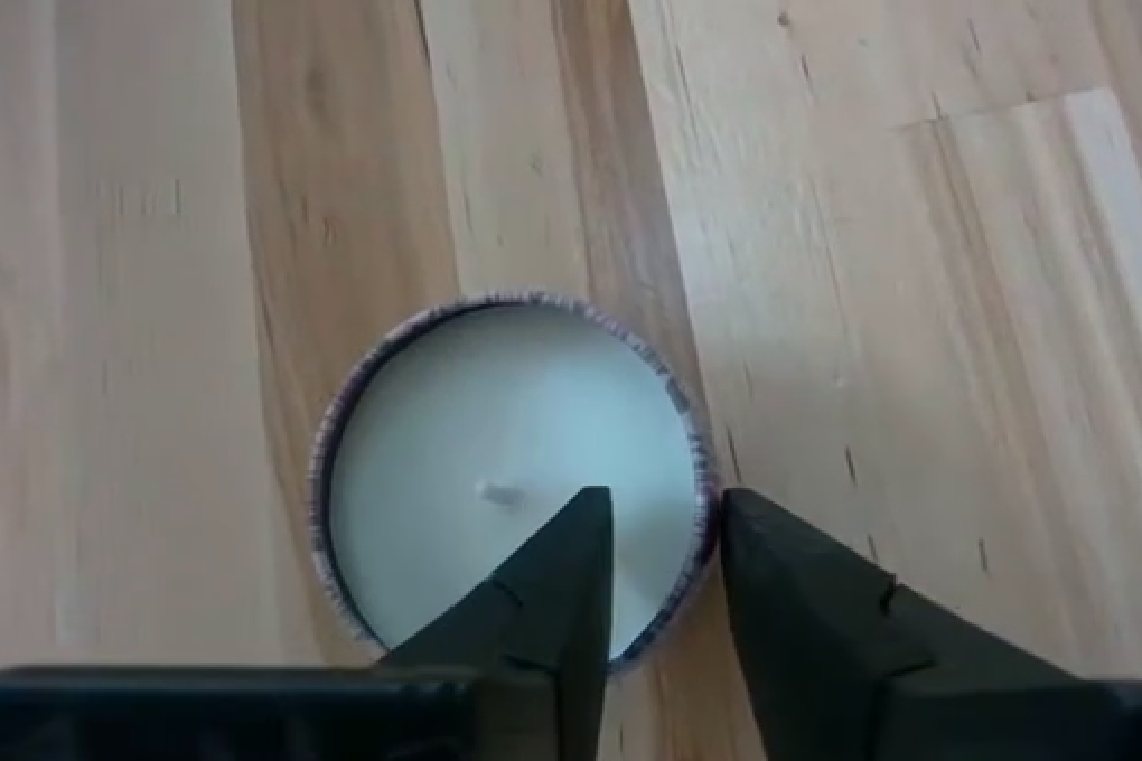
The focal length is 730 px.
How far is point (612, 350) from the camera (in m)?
0.108
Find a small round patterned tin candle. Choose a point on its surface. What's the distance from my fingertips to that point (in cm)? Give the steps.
Where the fingertips would meet: pixel (668, 537), depth ≈ 11.0 cm
Small round patterned tin candle: pixel (511, 513), depth ≈ 11.0 cm
Ahead = object depth - fingertip depth = 11.0 - 11.0 = 0.0 cm
Right of the fingertips ≈ -2.4 cm
Down from the fingertips ≈ -0.3 cm
Total distance = √(ahead² + right² + down²) = √(0.0² + (-2.4)² + (-0.3)²) = 2.4 cm
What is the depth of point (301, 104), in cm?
15.9
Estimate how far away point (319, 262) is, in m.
0.152
